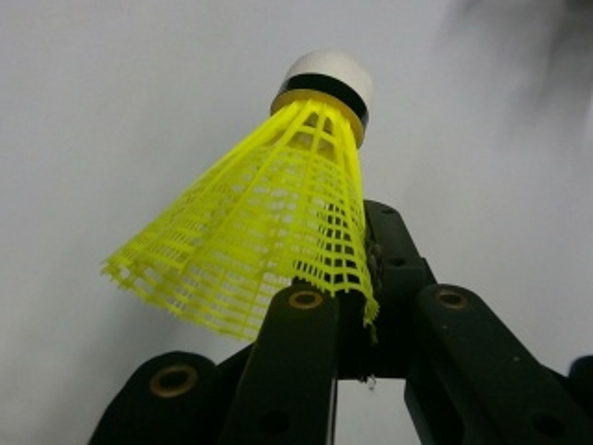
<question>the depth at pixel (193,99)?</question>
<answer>11.2 in</answer>
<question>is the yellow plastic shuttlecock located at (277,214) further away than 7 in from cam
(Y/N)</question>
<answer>N</answer>
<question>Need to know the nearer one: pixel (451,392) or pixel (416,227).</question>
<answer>Pixel (451,392)</answer>
